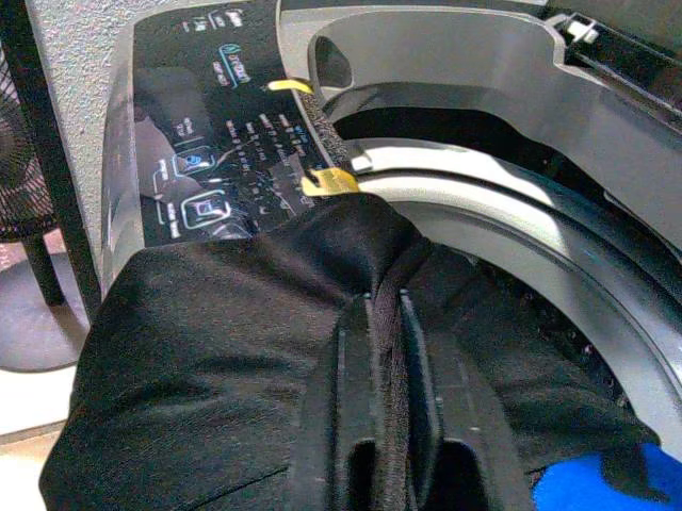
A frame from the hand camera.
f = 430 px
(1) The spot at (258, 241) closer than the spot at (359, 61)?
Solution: yep
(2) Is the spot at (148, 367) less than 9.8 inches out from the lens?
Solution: yep
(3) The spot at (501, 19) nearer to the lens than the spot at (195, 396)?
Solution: nope
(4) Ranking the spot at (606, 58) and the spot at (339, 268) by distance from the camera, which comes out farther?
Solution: spot at (606, 58)
